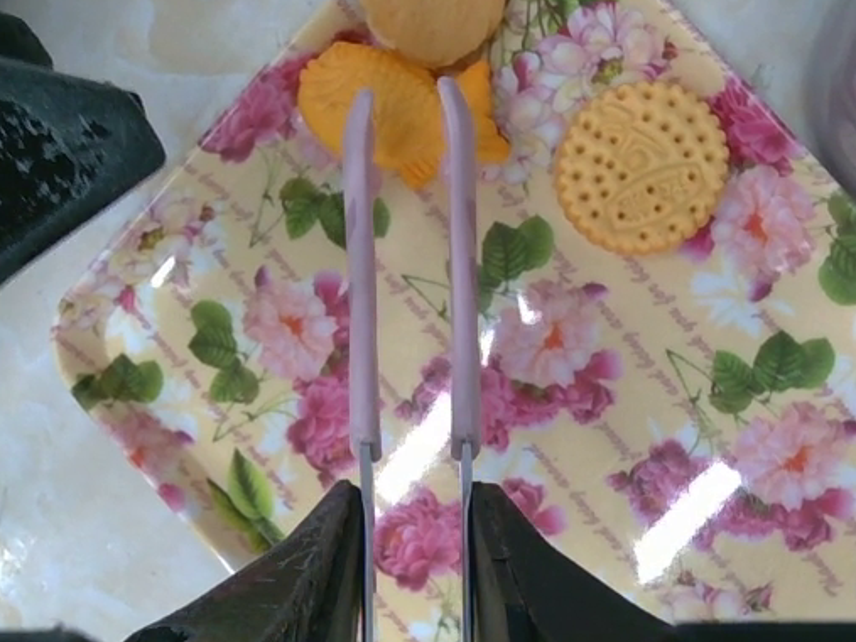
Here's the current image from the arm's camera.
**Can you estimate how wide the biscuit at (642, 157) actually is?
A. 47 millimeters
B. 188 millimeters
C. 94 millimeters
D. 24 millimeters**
A.

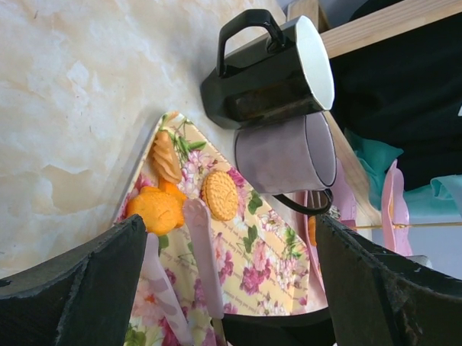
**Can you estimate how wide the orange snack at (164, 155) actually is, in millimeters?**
20 millimeters

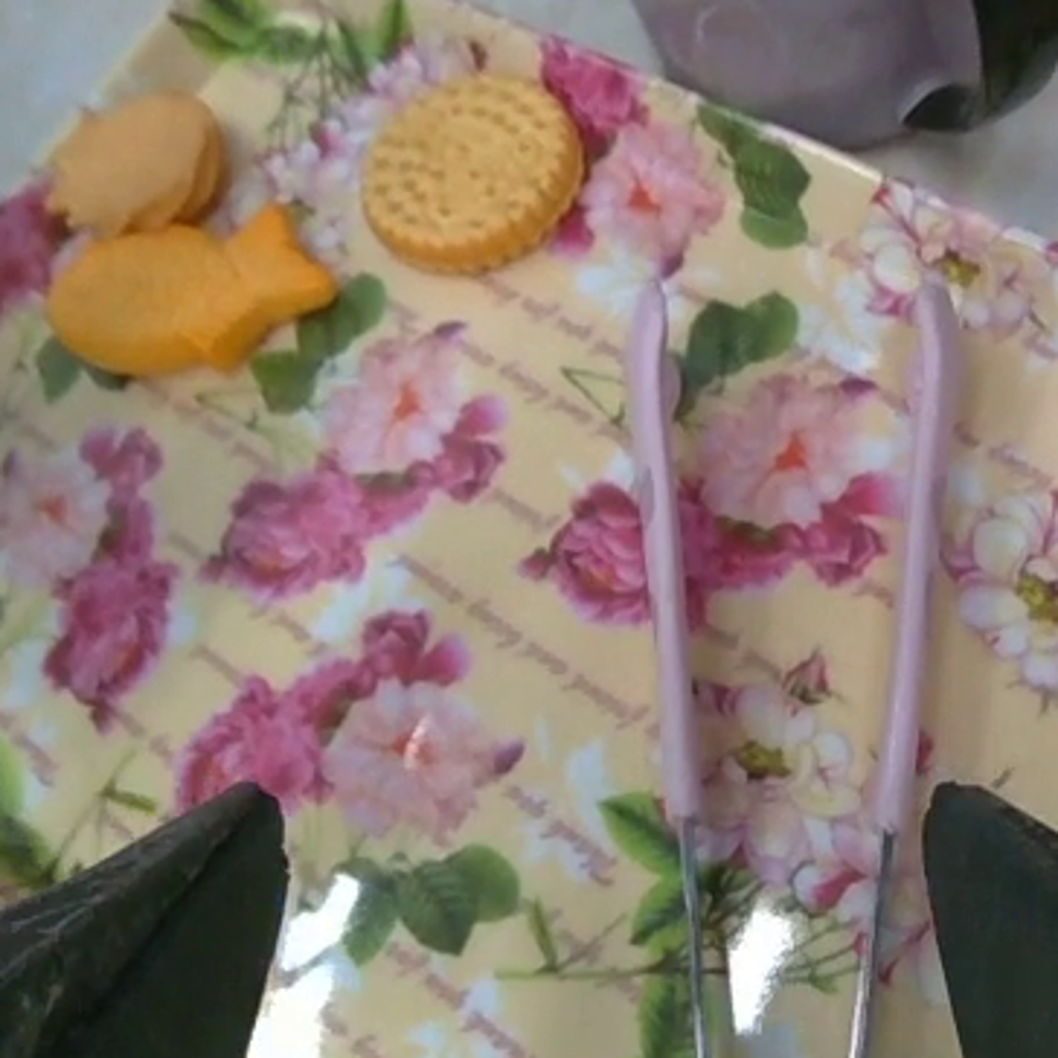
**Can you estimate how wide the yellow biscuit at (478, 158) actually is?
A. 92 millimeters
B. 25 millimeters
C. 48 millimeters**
C.

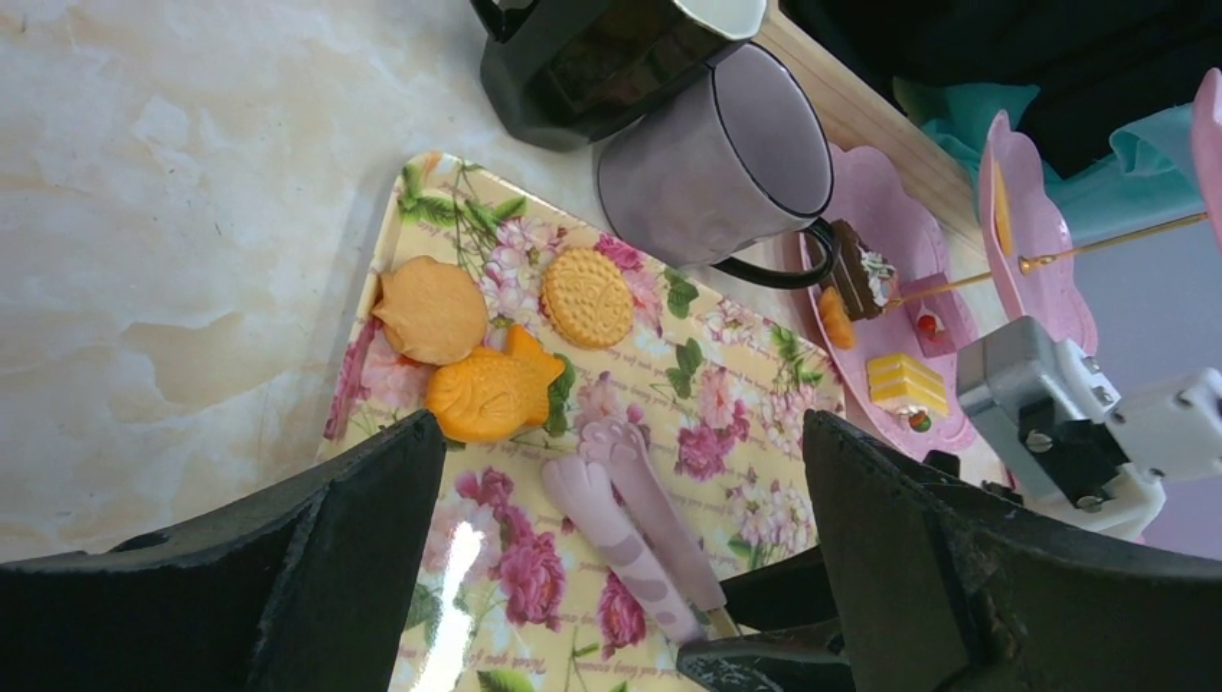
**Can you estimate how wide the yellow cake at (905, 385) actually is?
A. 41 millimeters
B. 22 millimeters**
A.

